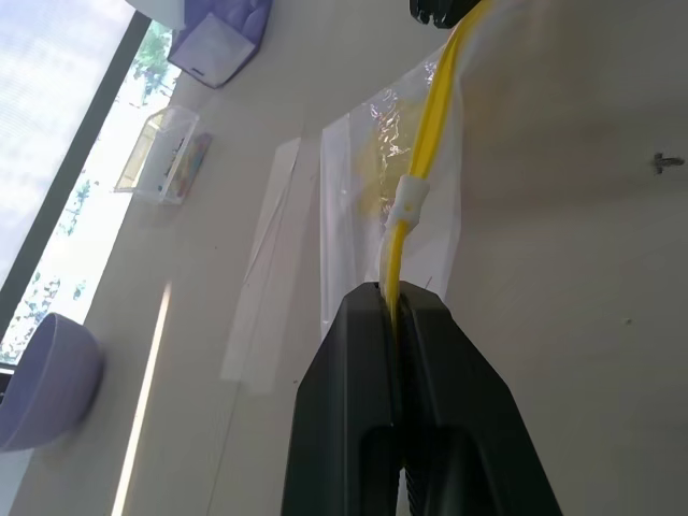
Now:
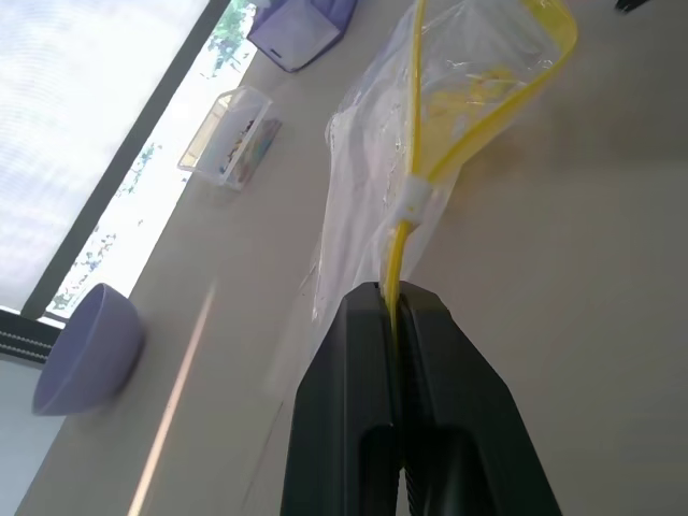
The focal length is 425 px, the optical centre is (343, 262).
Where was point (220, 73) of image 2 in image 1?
[151, 100]
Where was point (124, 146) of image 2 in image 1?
[57, 181]
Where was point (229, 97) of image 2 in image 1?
[158, 118]
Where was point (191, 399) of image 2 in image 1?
[157, 404]
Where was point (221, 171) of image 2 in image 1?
[160, 189]
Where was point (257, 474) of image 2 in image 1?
[225, 450]
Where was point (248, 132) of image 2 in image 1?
[180, 149]
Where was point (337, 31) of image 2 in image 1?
[252, 45]
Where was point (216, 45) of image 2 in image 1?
[142, 73]
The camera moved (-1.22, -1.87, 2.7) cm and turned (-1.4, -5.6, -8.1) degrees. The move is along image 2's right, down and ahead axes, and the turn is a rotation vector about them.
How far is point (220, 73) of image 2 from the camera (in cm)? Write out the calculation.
Same point in image 1: (151, 100)
Lens distortion: small
Without the rotation = (151, 100) rotated by (1.4, 5.6, 8.1) degrees = (222, 72)
Shift in x = 222 - 220 = 2 px, too small to triangulate
Depth by eye: about 86.6 cm
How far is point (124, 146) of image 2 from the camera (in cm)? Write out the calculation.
Same point in image 1: (57, 181)
Lens distortion: small
Without the rotation = (57, 181) rotated by (1.4, 5.6, 8.1) degrees = (126, 140)
Shift in y = 140 - 146 = -6 px, too small to triangulate
Depth by eye: about 75.5 cm
